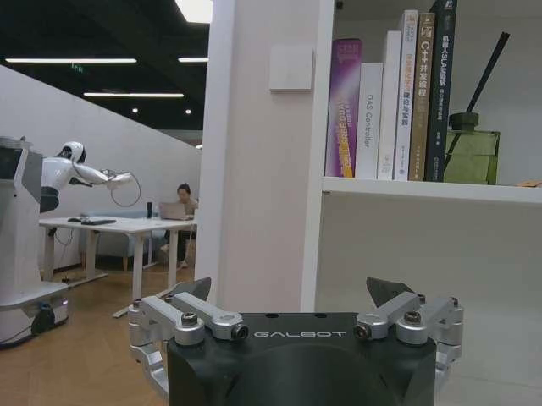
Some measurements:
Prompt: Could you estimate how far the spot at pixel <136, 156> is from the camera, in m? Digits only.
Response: 4.92

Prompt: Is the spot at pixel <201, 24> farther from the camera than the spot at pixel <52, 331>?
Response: Yes.

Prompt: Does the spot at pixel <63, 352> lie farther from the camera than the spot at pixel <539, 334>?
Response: Yes.

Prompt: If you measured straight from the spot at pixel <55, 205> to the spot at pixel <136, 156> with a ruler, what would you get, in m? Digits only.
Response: 2.73

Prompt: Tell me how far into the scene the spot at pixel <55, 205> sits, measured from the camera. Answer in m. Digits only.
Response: 2.34

